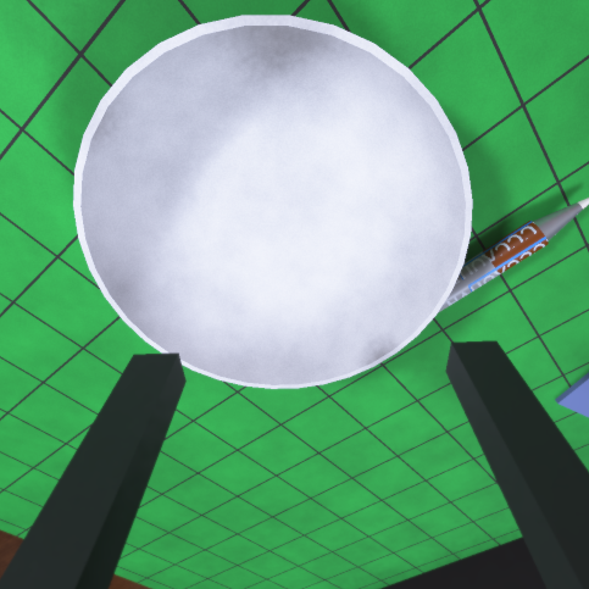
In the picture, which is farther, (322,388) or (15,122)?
(322,388)

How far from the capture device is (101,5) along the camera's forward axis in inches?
6.81

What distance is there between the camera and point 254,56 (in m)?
0.158

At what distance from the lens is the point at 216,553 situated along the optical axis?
43.1cm

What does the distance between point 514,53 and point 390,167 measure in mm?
75

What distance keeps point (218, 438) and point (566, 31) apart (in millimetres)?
341

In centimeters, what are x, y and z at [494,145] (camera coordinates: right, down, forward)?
(10.5, -7.8, 20.1)

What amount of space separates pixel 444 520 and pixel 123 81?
460 mm

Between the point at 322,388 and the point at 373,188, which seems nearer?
the point at 373,188

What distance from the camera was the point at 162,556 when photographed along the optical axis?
0.435 m

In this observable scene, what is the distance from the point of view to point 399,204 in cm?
20.3

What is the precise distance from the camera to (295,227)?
0.222m

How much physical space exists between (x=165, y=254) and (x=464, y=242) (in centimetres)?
15.5

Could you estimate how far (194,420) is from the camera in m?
0.315

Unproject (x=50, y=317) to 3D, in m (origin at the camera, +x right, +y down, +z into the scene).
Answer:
(-0.159, 0.015, 0.261)

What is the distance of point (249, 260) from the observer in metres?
0.233

